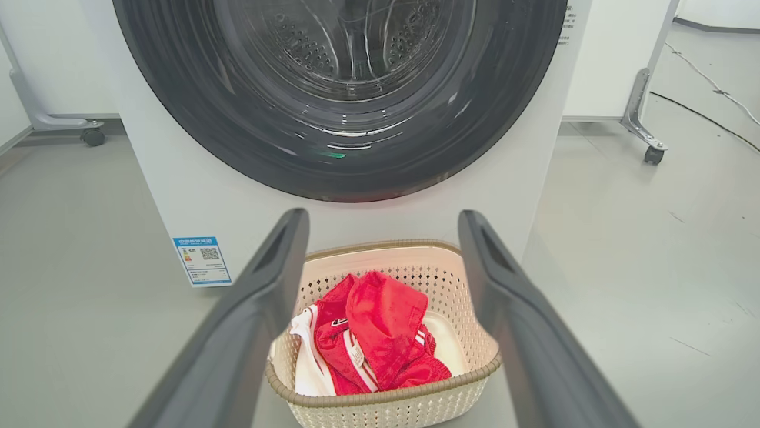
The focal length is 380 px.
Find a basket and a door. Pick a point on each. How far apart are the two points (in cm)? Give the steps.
Basket: at (391, 412), depth ≈ 38.8 cm
Door: at (151, 66), depth ≈ 40.0 cm
Difference in the image plane ≈ 44.9 cm
Depth difference = 40.0 − 38.8 = 1.2 cm
Total distance = √(difference in the image plane² + depth difference²) = √(44.9² + 1.2²) = 44.9 cm
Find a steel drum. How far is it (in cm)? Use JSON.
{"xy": [345, 35], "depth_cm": 46.9}
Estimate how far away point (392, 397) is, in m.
0.361
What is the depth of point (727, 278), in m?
0.705
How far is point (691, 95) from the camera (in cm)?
156.7
